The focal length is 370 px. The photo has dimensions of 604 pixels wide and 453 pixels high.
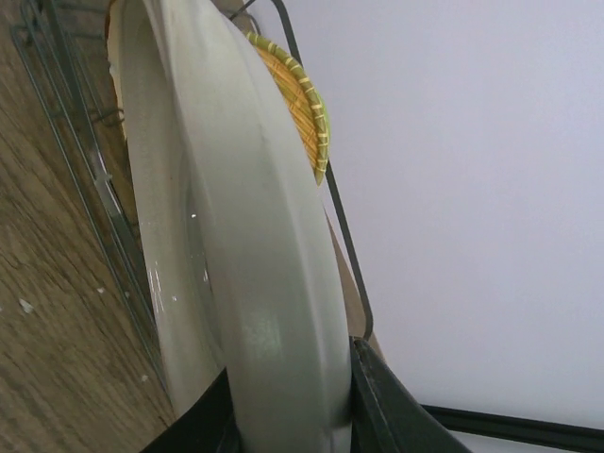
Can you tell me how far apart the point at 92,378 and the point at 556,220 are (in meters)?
0.55

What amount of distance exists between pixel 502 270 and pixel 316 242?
1.832 ft

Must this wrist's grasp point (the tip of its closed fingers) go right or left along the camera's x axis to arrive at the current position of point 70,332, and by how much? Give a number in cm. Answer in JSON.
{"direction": "left", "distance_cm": 17.8}

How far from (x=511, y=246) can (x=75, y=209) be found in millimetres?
531

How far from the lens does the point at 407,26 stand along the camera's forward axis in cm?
44.7

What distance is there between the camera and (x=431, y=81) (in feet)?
1.52

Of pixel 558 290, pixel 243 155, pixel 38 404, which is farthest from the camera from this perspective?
pixel 558 290

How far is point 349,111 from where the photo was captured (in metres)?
0.53

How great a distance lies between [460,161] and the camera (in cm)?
49.4

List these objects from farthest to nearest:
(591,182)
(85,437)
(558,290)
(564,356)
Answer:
(564,356) → (558,290) → (591,182) → (85,437)

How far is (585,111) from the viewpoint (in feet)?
1.33

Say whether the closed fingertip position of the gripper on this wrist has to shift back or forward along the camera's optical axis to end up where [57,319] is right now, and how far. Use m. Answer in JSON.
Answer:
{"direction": "forward", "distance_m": 0.179}

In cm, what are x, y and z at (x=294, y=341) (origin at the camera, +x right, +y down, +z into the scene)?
(-0.1, 2.0, 6.5)

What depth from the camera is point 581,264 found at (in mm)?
485

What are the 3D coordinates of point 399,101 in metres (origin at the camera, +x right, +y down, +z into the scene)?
(0.134, -0.168, 0.492)

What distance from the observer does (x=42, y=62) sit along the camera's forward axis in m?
0.29

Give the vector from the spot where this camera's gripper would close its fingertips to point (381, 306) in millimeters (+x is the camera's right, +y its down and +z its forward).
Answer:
(149, 113, 583)

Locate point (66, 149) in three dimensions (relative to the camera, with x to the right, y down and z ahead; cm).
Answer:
(-19.0, -6.2, 29.6)

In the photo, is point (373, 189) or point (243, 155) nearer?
point (243, 155)

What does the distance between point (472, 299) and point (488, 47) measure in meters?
0.37

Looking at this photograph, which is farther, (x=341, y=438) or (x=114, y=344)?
(x=114, y=344)

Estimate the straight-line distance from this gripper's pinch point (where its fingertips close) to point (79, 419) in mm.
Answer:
274

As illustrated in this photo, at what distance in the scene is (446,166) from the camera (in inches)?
19.89

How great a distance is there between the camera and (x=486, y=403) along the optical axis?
2.220 ft

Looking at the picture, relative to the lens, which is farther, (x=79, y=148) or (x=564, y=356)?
(x=564, y=356)

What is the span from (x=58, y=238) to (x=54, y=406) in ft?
0.41

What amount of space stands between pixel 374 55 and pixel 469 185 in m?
0.22
